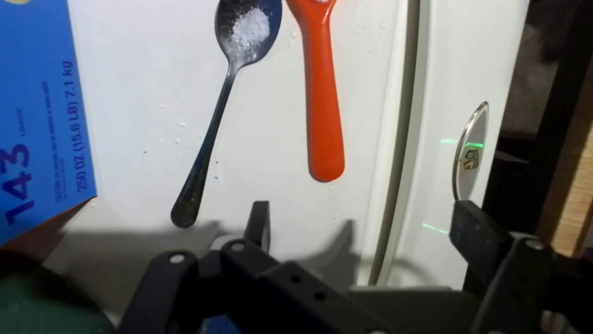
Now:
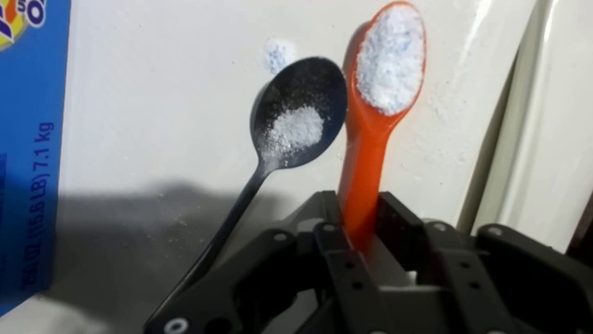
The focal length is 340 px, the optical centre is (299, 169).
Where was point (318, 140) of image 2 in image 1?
[268, 34]
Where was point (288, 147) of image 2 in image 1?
[248, 46]
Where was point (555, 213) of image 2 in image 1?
[481, 68]
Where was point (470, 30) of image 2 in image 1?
out of view
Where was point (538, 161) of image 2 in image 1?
[452, 23]
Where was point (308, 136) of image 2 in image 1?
[260, 33]
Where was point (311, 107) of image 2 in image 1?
[257, 8]
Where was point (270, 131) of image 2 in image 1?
[232, 36]
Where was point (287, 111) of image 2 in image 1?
[240, 16]
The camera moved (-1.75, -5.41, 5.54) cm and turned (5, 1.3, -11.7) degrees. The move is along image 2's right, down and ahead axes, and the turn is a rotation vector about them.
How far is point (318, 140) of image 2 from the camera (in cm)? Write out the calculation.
Same point in image 1: (268, 34)
Lens distortion: small
Corrected for the turn = (268, 34) rotated by (-5, -1.3, 11.7) degrees = (286, 63)
Shift in y = 63 - 140 = -77 px
Pixels from centre = 63 - 169 = -106 px
Depth = (focal length * move down - pixels from centre * move ahead) / shift = (340 * (-5.41) - (-106) * 5.54) / (-77) = (-1839.4 - (-587.24)) / (-77) = -1252.16 / (-77) = 16.3 cm
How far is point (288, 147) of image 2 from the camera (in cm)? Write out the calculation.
Same point in image 1: (248, 46)
Lens distortion: small
Corrected for the turn = (248, 46) rotated by (-5, -1.3, 11.7) degrees = (264, 70)
Shift in y = 70 - 147 = -77 px
Pixels from centre = 70 - 169 = -99 px
Depth = (focal length * move down - pixels from centre * move ahead) / shift = (340 * (-5.41) - (-99) * 5.54) / (-77) = (-1839.4 - (-548.46)) / (-77) = -1290.94 / (-77) = 16.8 cm
